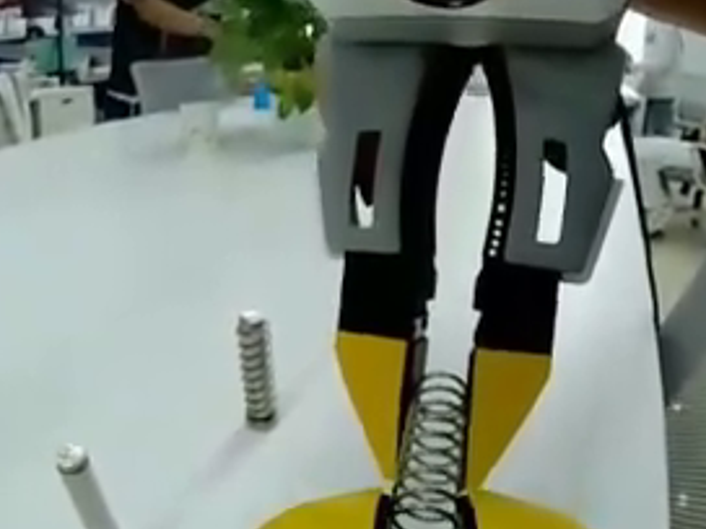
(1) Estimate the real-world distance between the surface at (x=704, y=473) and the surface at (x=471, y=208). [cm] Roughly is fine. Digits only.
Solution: 40
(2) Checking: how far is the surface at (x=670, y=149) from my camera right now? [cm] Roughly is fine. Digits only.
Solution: 270
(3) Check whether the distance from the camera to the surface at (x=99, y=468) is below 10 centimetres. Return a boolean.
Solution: false
